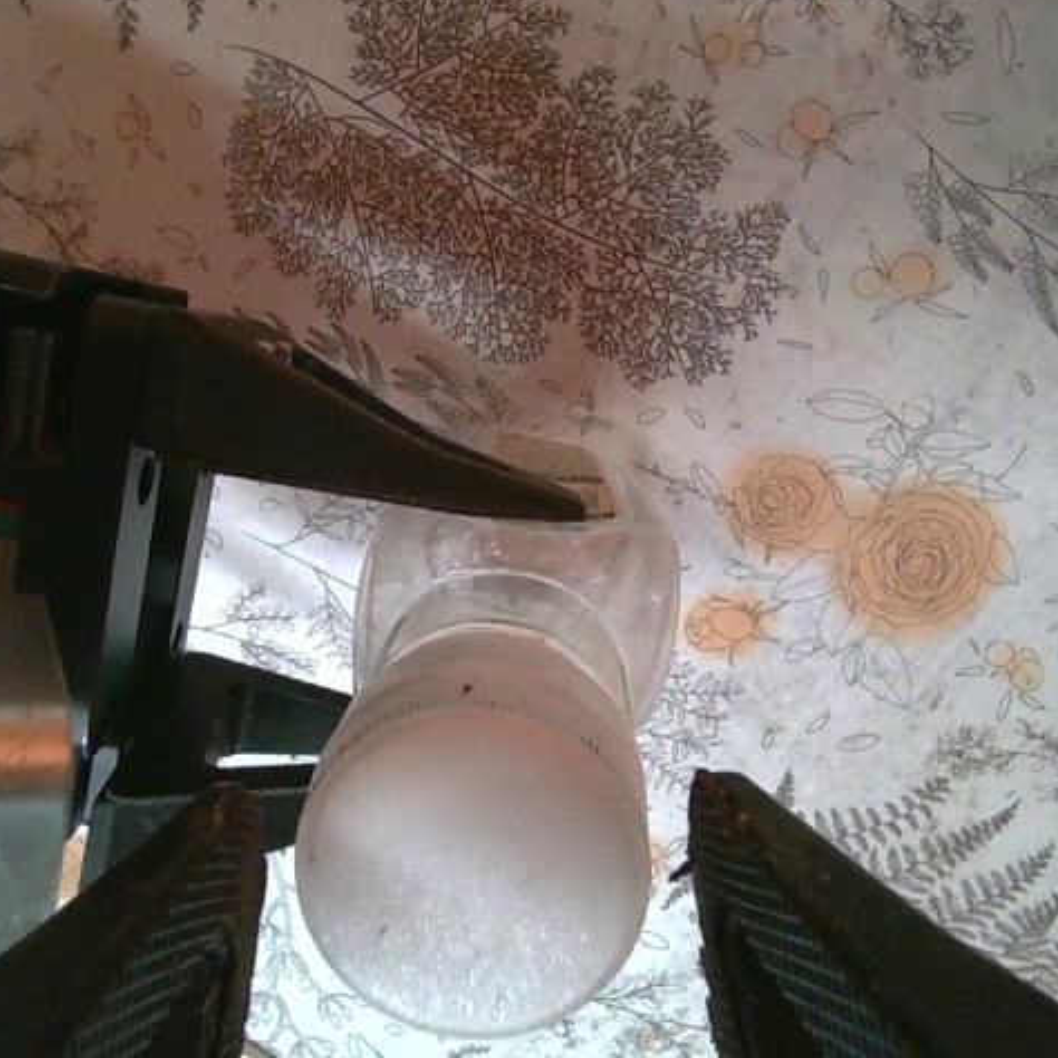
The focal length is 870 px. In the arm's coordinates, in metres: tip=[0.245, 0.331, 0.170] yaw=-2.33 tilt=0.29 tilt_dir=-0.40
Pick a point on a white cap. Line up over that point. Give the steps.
White cap: at (467, 880)
Going straight down, the gripper lands at: (476, 821)
Gap right in the picture ≈ -0.002 m
Gap up in the picture ≈ -0.004 m
Picture right, in the arm's axes = (cos(yaw), sin(yaw)) = (cos(-2.33), sin(-2.33)) = (-0.688, -0.725)
Picture up, in the arm's axes = (-sin(yaw), cos(yaw)) = (0.725, -0.688)
Move = gap right × picture right + gap up × picture up = -0.002 × (-0.688, -0.725) + (-0.004) × (0.725, -0.688) = (-0.002, 0.004) m
Goal = tip + move = (0.245, 0.331) + (-0.002, 0.004) = (0.243, 0.335) m
Distance to move = √((-0.002)² + 0.004²) = 0.004 m
Lined up to begin with (within 0.02 m)? 0.004 < 0.02, so yes
